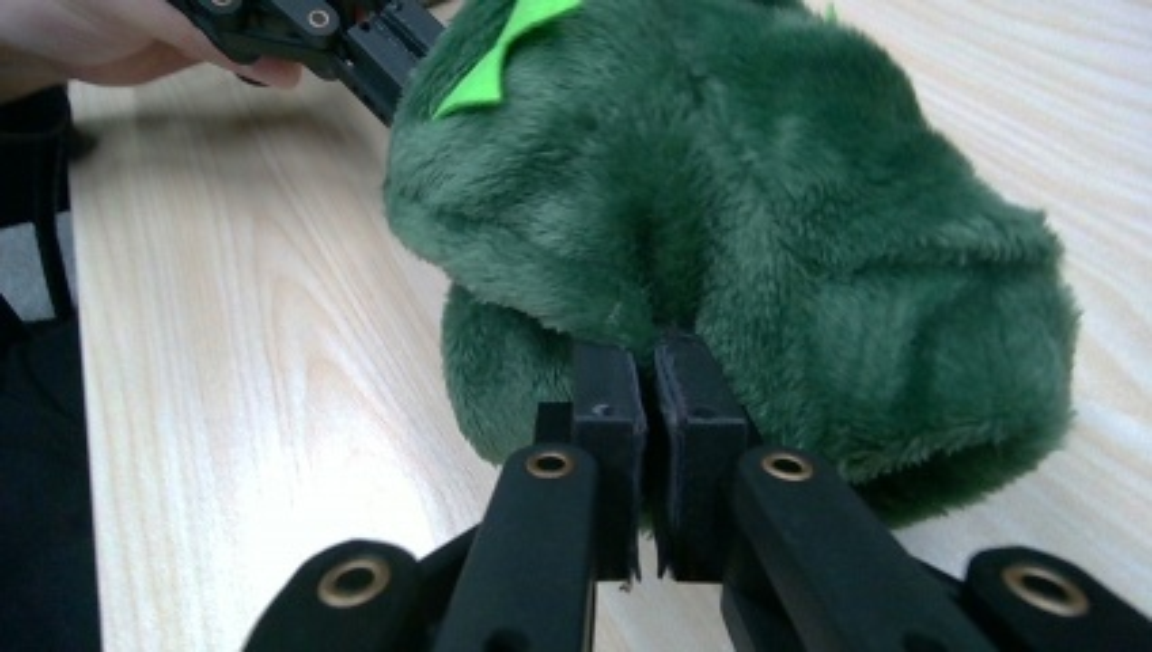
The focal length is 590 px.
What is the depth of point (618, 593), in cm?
13.4
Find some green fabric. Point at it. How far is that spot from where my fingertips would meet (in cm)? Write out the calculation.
Where the fingertips would meet: at (621, 360), depth ≈ 11.2 cm
Green fabric: at (705, 183), depth ≈ 11.0 cm
Forward = object depth - fingertip depth = 11.0 - 11.2 = -0.2 cm
Right of the fingertips ≈ 1.5 cm
Down from the fingertips ≈ -3.3 cm
Straight-line distance = sqrt(forward^2 + right^2 + down^2) = sqrt((-0.2)^2 + 1.5^2 + (-3.3)^2) = 3.6 cm
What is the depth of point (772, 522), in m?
0.059
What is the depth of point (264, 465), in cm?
16.6
